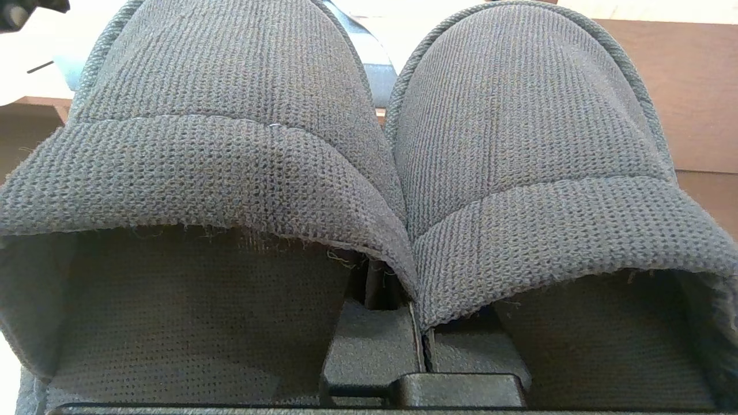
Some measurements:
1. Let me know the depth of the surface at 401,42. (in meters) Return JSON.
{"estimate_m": 0.610}
